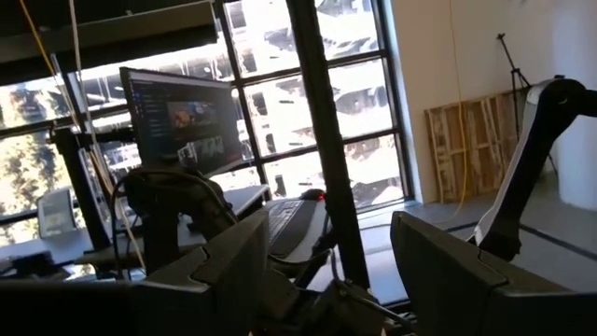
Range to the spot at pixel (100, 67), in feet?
9.5 ft
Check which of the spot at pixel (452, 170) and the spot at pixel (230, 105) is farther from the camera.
the spot at pixel (452, 170)
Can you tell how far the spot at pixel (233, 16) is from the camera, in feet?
10.0 ft
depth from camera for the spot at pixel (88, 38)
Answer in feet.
8.8 ft
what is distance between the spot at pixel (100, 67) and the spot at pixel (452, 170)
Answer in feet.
12.2 ft
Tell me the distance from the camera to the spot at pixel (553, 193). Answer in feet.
9.8 ft
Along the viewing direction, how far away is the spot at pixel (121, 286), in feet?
0.1 ft
